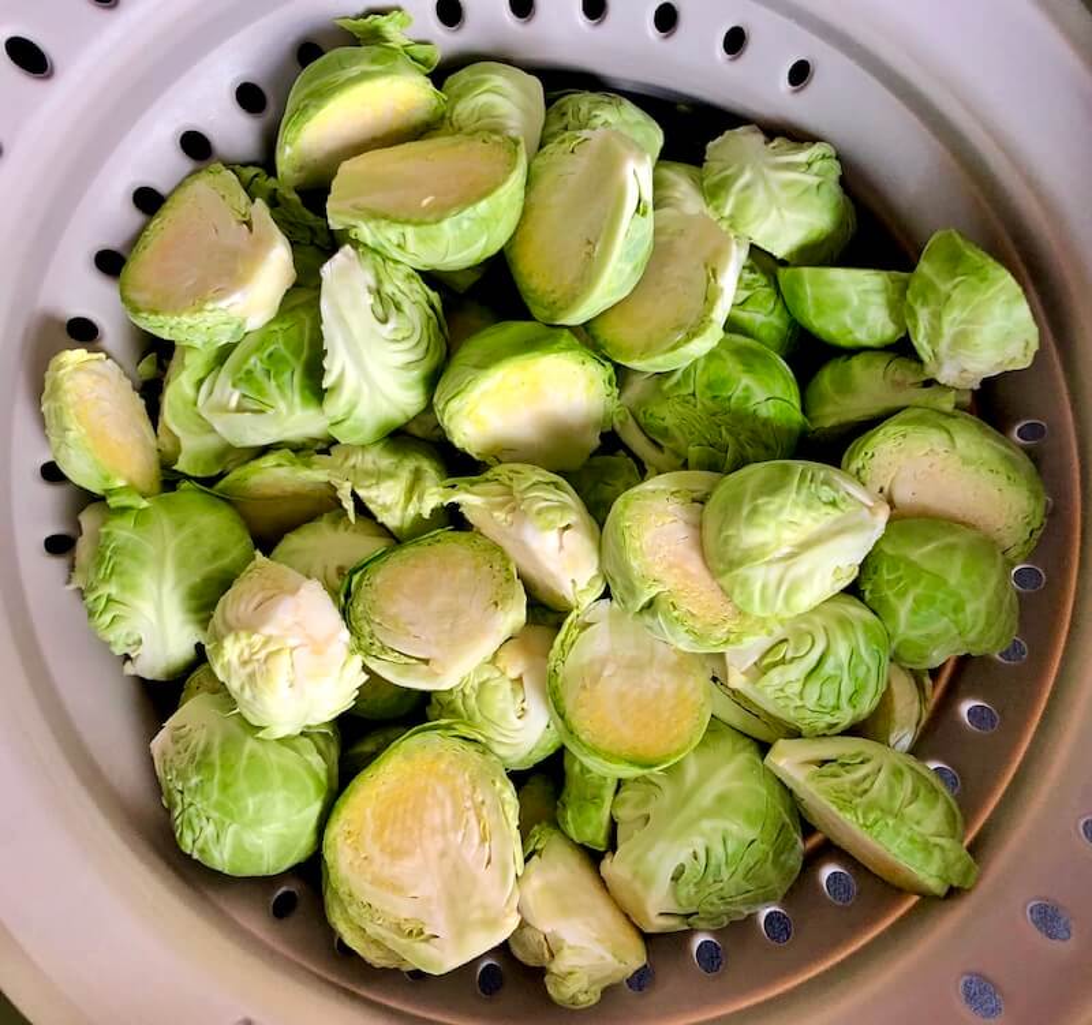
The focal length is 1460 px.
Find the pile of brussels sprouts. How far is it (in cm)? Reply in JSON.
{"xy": [541, 517], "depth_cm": 25.5}
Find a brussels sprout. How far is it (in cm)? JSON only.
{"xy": [423, 855], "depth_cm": 25.8}
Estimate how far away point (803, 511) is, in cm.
24.4
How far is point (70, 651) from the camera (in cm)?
26.2
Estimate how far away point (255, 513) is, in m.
0.289
